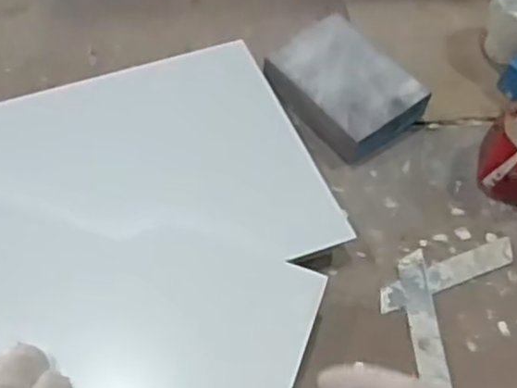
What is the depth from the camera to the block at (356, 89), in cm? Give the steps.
Edge pixels: (292, 37), (398, 137)
Actual span across the line of sight ≈ 10.3 cm
Span in pixels = √((398 - 292)² + (137 - 37)²) = 146 px
Focal length ≈ 700 px
Depth = focal length · actual span / span in pixels = 700 · 10.3 / 146 = 49.4 cm
